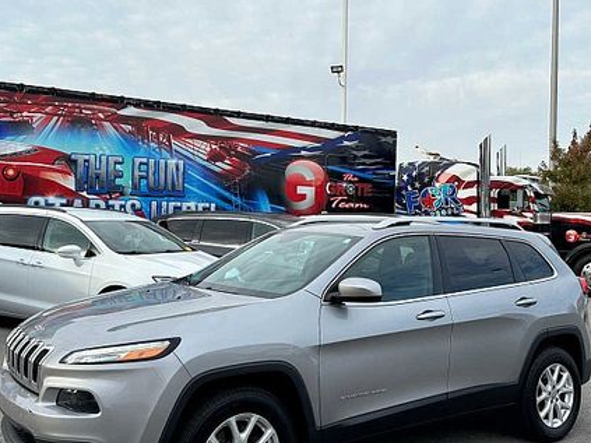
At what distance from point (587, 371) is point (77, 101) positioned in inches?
363

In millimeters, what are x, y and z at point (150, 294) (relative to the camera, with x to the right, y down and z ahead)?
(-911, 455, 4544)

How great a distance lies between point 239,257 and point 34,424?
1.89 meters

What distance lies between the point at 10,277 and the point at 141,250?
1.70 metres

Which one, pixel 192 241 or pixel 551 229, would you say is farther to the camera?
pixel 551 229

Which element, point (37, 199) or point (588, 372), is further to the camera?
point (37, 199)

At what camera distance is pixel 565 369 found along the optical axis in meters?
5.38

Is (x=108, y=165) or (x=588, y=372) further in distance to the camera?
(x=108, y=165)

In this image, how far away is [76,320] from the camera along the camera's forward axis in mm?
3943

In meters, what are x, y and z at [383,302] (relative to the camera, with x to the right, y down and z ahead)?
(0.54, 0.49, 4.38)

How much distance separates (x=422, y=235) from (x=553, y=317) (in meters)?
1.28

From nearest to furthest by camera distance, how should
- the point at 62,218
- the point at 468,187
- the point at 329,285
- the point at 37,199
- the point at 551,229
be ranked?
the point at 329,285 < the point at 62,218 < the point at 37,199 < the point at 551,229 < the point at 468,187

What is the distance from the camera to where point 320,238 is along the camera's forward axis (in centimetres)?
480

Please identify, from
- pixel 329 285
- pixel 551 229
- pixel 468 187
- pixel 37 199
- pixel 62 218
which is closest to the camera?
pixel 329 285

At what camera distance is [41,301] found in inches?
345

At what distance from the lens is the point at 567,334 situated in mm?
5374

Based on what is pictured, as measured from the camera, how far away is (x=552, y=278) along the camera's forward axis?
545 cm

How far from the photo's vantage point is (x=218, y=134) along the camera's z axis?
13732 millimetres

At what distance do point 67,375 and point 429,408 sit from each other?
2.20 metres

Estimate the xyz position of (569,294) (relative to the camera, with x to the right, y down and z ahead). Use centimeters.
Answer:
(210, 56, 550)

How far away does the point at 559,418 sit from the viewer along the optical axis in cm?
530

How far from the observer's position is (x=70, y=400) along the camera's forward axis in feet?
11.6

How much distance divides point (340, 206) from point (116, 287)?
8108mm
